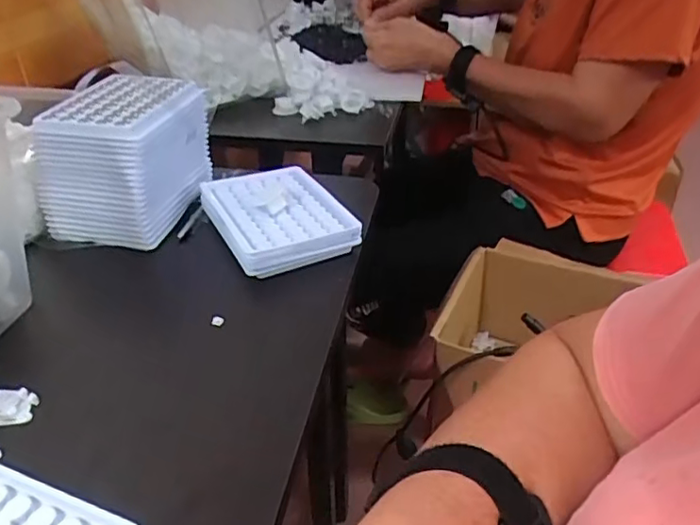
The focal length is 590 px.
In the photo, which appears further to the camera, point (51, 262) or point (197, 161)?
point (197, 161)

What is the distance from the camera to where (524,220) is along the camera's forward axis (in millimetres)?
913

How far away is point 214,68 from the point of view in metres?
0.676

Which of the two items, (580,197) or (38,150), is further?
(580,197)

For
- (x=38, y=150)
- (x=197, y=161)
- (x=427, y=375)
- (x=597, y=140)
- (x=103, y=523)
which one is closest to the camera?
(x=103, y=523)

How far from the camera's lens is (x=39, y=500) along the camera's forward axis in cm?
28.2

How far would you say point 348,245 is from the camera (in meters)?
0.469

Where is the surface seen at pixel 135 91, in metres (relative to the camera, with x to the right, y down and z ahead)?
(-0.180, -0.144, 0.498)

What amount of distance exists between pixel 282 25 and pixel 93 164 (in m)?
0.551

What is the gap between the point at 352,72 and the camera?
808mm

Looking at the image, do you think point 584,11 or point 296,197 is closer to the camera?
point 296,197

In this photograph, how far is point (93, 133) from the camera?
1.438 ft

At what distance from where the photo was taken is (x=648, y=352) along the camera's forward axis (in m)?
0.275

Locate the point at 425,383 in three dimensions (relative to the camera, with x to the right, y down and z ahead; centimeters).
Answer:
(15.7, 25.5, 124.6)

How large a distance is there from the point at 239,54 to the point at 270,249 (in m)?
0.385

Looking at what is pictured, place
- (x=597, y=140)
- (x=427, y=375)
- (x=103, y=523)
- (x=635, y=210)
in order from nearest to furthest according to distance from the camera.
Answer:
(x=103, y=523), (x=597, y=140), (x=635, y=210), (x=427, y=375)

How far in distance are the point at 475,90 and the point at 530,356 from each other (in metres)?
0.475

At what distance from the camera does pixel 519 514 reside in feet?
0.819

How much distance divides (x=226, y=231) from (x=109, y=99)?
0.484 ft

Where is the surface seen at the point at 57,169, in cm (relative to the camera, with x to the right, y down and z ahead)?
(-23.0, -7.3, 46.6)

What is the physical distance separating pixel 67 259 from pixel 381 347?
0.811 m

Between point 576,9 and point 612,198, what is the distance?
0.882 feet

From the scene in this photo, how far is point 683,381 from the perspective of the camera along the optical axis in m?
0.258
